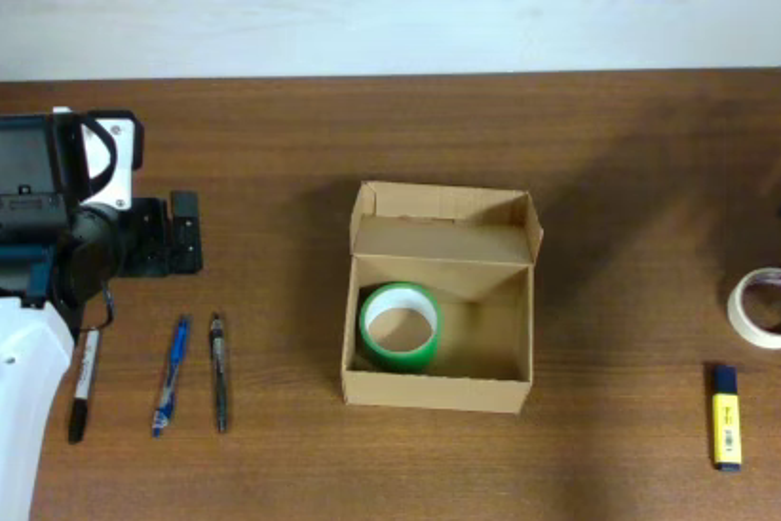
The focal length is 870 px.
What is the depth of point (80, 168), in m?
0.596
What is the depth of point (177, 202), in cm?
71.3
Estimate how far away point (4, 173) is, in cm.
56.2
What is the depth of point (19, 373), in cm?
48.3
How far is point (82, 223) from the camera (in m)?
0.620
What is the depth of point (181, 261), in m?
0.720
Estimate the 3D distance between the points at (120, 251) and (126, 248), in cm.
1.2
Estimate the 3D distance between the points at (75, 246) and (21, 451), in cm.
13.9
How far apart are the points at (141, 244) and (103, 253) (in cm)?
7.1
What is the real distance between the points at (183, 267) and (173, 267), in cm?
0.8
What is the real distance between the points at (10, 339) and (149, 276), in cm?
22.1
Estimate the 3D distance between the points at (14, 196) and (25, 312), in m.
0.108
